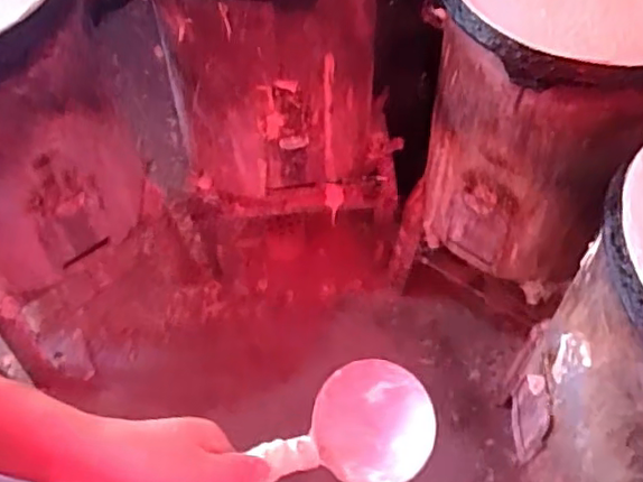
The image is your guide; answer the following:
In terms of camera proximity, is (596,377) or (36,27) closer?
(596,377)

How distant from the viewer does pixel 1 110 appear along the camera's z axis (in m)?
0.89

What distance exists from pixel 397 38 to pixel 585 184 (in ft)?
1.93

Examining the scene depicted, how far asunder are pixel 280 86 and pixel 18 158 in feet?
1.26

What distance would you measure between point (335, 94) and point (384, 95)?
278mm

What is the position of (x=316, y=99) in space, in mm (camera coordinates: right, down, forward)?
(-6, -246, 1145)

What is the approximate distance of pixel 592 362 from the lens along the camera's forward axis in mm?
740

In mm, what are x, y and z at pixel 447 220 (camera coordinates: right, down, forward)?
(216, -39, 1145)

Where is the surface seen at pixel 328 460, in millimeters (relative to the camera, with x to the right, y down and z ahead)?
(8, 167, 555)

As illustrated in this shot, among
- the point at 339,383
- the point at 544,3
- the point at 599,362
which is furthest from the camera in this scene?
the point at 544,3

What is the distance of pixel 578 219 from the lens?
40.10 inches

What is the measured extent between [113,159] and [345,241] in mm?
573

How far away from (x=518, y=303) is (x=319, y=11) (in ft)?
2.42

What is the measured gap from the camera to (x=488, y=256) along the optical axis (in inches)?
44.55

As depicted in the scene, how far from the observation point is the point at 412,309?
4.648 feet

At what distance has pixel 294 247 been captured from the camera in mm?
1544

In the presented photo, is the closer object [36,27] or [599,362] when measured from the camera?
[599,362]

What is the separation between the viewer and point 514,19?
2.647 ft

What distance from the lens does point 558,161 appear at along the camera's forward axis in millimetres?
936

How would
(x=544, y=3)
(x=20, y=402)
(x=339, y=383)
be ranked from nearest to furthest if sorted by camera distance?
(x=20, y=402) → (x=339, y=383) → (x=544, y=3)

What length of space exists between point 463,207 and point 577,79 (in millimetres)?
348

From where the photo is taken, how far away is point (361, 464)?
0.56 metres

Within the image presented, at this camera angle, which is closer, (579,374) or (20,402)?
(20,402)
